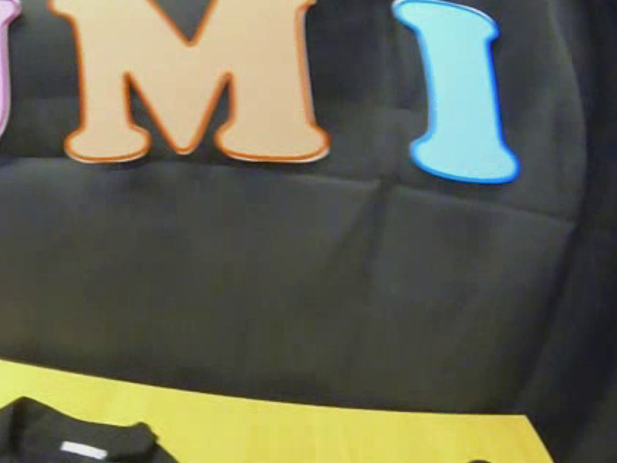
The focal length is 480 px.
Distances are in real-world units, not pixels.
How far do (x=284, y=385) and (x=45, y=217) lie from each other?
45.7 centimetres

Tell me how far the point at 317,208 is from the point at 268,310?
6.92 inches

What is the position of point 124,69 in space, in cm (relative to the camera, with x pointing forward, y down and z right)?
(60.5, -26.2, -22.2)

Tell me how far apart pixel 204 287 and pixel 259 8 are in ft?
1.508

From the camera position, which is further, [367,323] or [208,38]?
[367,323]

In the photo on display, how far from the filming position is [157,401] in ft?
1.923

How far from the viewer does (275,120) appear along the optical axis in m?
0.649

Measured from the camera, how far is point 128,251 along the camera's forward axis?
647 mm

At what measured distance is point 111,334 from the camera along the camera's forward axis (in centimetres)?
65.9

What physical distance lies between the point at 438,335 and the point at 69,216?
587mm

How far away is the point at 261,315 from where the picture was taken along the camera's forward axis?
0.679 meters

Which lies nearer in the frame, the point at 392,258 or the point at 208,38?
the point at 208,38

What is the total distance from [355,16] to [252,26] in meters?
0.156

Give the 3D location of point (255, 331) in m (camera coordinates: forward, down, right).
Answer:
(0.682, 0.160, -0.075)

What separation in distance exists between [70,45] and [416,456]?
78.0 cm

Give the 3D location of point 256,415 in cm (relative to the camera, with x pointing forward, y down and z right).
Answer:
(59.9, 27.1, -5.6)

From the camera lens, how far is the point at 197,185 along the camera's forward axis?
64.8 cm

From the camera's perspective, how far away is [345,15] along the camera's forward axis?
64.1 cm

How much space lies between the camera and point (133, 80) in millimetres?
611

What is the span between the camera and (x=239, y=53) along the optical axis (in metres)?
0.624
